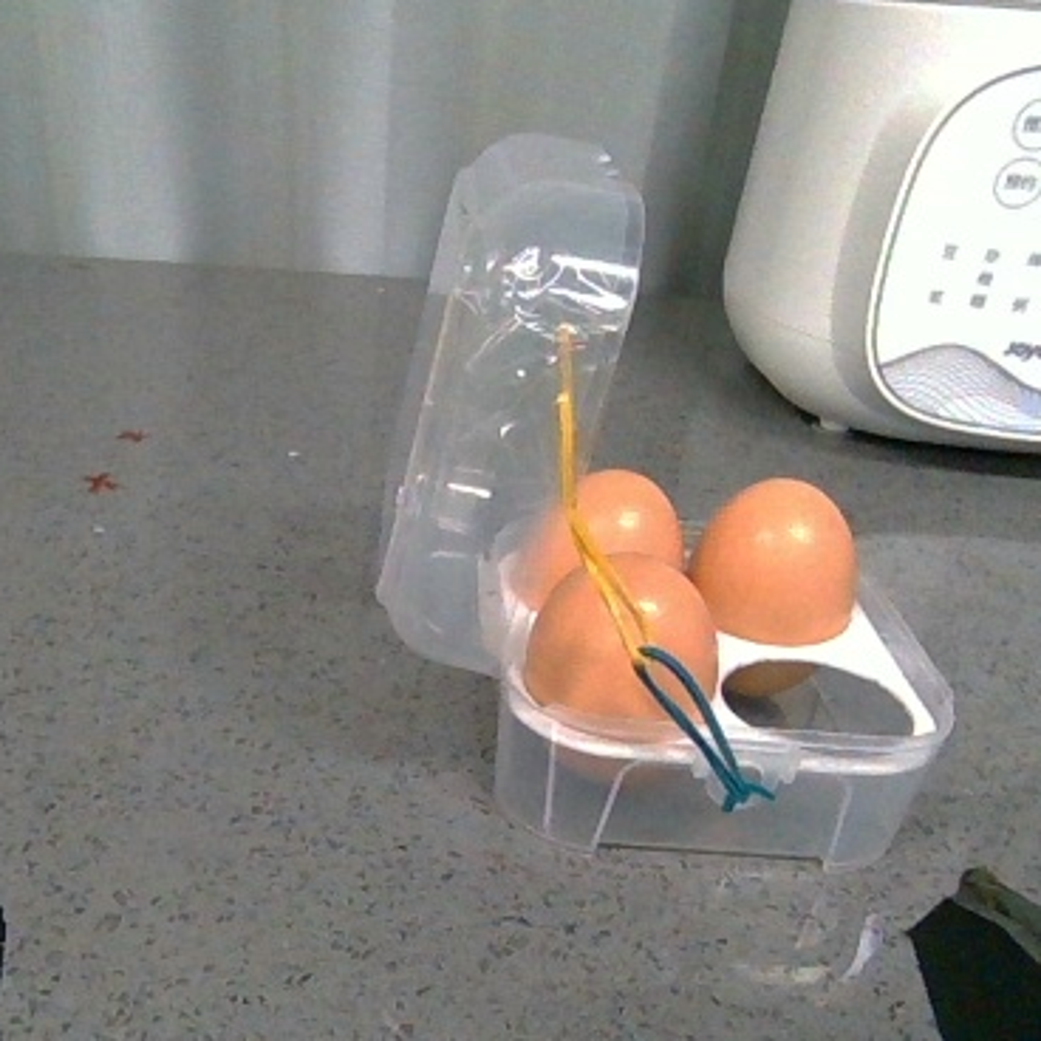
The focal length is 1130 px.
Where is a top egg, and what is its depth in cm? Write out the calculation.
Location: (773, 570)
Edge pixels: (691, 562), (855, 562)
Apparent span = 855 − 691 = 164 px
Physical span ≈ 4.0 cm
Depth = focal length × physical span / apparent span = 1130 × 4.0 / 164 = 27.6 cm
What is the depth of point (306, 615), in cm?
34.3
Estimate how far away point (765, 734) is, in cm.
24.4
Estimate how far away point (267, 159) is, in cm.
68.8
